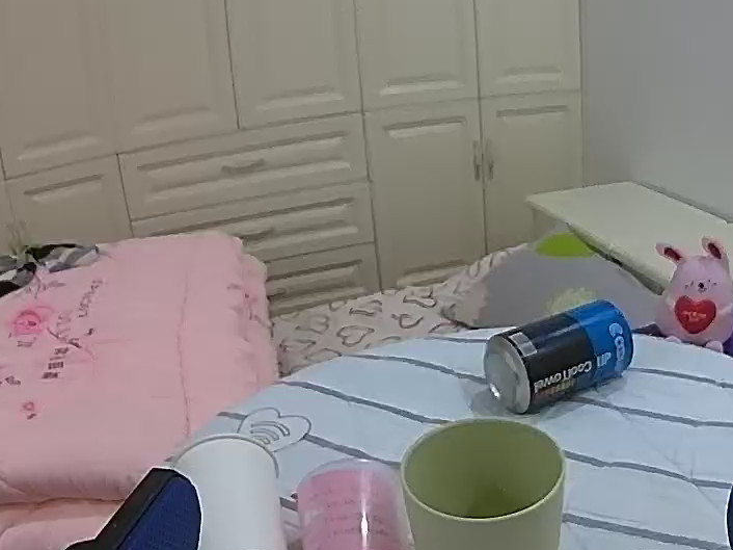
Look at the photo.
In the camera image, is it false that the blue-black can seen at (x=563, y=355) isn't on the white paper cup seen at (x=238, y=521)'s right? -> Yes.
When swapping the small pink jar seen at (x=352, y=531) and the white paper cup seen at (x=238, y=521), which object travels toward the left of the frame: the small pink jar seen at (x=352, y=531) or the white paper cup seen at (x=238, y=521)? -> The small pink jar.
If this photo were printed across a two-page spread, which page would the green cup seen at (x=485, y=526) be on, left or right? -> Right.
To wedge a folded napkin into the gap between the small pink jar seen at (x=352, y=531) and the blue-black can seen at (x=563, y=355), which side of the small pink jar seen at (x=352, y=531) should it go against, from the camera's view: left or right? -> Right.
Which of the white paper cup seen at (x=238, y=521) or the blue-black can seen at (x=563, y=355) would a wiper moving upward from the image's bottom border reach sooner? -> The white paper cup.
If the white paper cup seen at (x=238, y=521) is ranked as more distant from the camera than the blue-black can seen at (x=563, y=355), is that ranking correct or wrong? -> Wrong.
